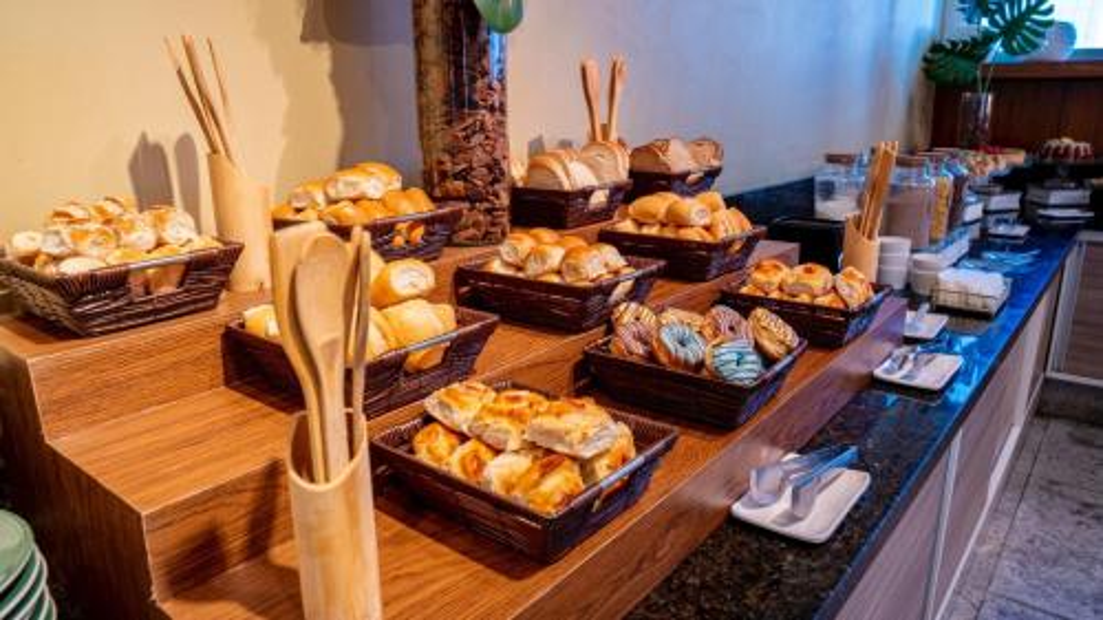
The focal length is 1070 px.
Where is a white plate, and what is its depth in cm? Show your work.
Position in the image: (819, 515)
Endpoints: (735, 517), (868, 486)
Size in pixels = √((868 - 735)² + (517 - 486)²) = 137 px
Actual size ≈ 16.9 cm
Distance from the camera = focal length · actual size / size in pixels = 1070 · 16.9 / 137 = 132.0 cm
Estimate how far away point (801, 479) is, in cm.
133.7
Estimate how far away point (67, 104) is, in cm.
134.5
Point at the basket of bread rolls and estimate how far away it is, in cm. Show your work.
Position in the image: (523, 462)
Endpoints: (371, 451), (651, 473)
Size in pixels = √((651 - 371)² + (473 - 451)²) = 281 px
Actual size ≈ 29.9 cm
Distance from the camera = focal length · actual size / size in pixels = 1070 · 29.9 / 281 = 113.9 cm
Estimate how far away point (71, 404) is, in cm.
116.8
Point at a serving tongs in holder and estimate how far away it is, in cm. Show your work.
Position in the image: (799, 477)
Endpoints: (751, 499), (857, 455)
Size in pixels = √((857 - 751)² + (499 - 455)²) = 115 px
Actual size ≈ 14.5 cm
Distance from the camera = focal length · actual size / size in pixels = 1070 · 14.5 / 115 = 134.9 cm
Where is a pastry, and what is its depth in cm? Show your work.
Position in the image: (572, 426)
Endpoints: (528, 426), (614, 429)
Size in pixels = √((614 - 528)² + (429 - 426)²) = 86 px
Actual size ≈ 9.1 cm
Distance from the camera = focal length · actual size / size in pixels = 1070 · 9.1 / 86 = 113.2 cm
